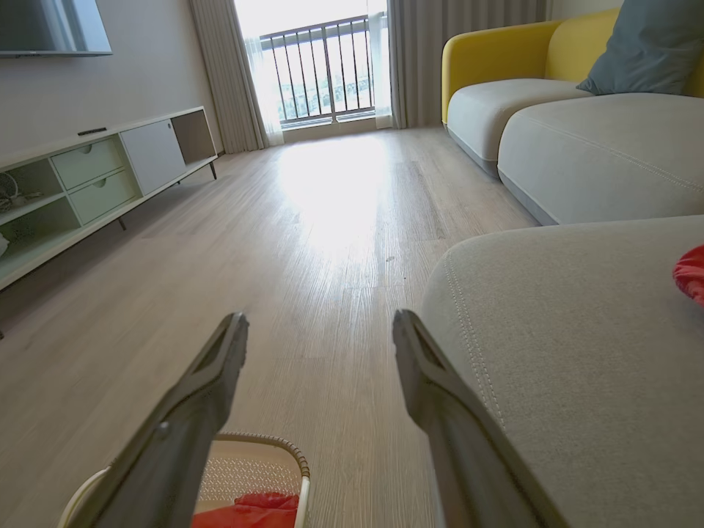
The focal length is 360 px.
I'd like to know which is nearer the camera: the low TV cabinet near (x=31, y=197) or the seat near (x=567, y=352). The seat
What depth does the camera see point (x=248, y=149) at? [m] 3.690 meters
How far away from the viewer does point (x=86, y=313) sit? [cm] 116.3 centimeters
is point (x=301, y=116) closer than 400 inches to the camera Yes
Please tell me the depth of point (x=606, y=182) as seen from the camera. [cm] 88.4 centimeters
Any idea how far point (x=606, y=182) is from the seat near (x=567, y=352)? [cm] 74.9 centimeters
